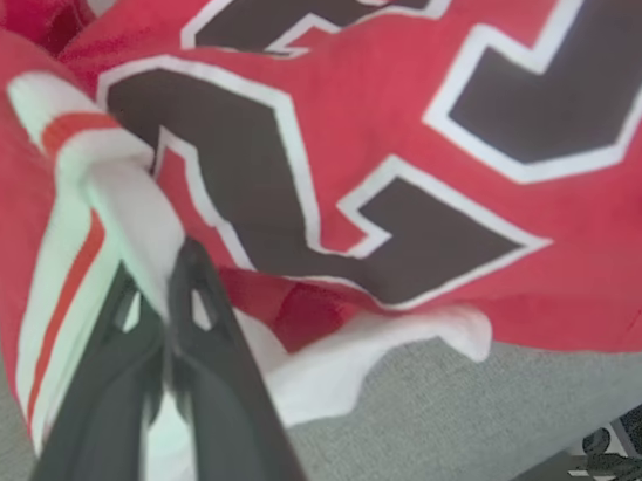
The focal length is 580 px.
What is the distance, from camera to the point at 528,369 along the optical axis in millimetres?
244

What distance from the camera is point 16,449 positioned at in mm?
205

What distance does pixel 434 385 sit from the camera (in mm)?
237

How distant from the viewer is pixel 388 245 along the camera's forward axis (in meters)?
0.126

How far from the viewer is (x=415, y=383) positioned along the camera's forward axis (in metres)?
0.234

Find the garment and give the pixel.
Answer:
[423, 105]

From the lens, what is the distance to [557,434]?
0.862ft
